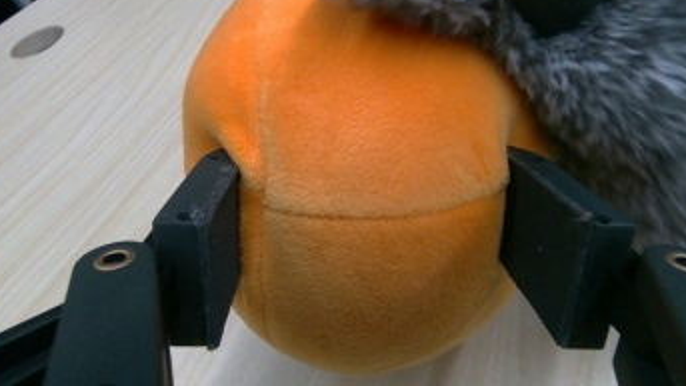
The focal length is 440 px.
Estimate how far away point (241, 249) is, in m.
0.08
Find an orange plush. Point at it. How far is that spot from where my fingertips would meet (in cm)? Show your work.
Where the fingertips would meet: at (368, 175), depth ≈ 11.4 cm
Orange plush: at (365, 117), depth ≈ 7.6 cm
Forward = object depth − fingertip depth = 7.6 − 11.4 = -3.8 cm
Right of the fingertips ≈ -0.4 cm
Down from the fingertips ≈ -1.3 cm
Total distance = √(forward² + right² + down²) = √((-3.8)² + (-0.4)² + (-1.3)²) = 4.0 cm
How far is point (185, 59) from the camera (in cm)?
32.9
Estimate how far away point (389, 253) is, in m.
0.08
